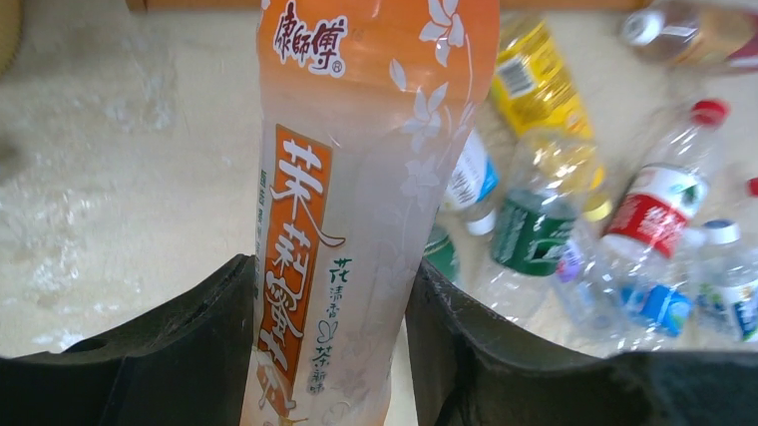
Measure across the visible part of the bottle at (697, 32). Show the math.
Actual size ≈ 6.3 cm
Edge pixels: (692, 67), (702, 2)
Size in pixels = sqrt((702 - 692)^2 + (67 - 2)^2) = 66 px
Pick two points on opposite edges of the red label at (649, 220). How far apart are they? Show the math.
Actual size ≈ 4.7 cm
Edge pixels: (640, 241), (659, 200)
Size in pixels = sqrt((659 - 640)^2 + (241 - 200)^2) = 45 px
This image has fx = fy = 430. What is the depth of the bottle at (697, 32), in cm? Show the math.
Distance from the camera = focal length * actual size / size in pixels = 430 * 6.3 / 66 = 41.0 cm
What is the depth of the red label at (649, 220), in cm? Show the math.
Distance from the camera = focal length * actual size / size in pixels = 430 * 4.7 / 45 = 44.9 cm
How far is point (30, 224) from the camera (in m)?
0.308
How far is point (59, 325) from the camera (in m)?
0.318
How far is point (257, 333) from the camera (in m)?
0.127
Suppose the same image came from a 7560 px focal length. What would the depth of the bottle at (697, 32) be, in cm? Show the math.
Distance from the camera = focal length * actual size / size in pixels = 7560 * 6.3 / 66 = 721.6 cm
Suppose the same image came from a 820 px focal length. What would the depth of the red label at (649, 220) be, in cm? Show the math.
Distance from the camera = focal length * actual size / size in pixels = 820 * 4.7 / 45 = 85.6 cm
